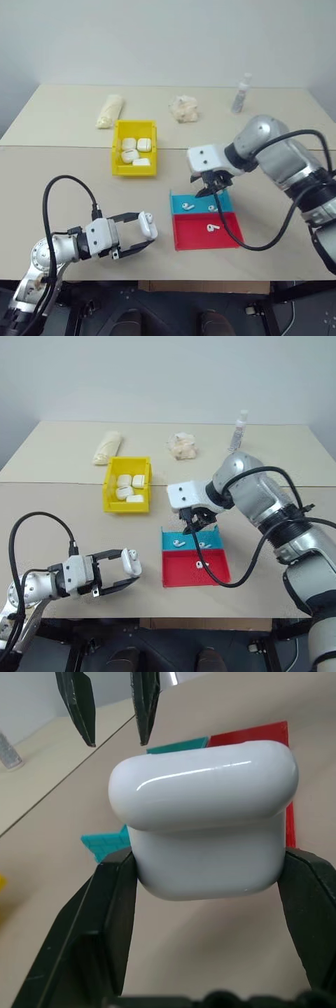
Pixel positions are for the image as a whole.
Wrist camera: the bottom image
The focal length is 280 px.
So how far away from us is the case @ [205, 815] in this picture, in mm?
72 mm
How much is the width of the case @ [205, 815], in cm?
4.7 cm
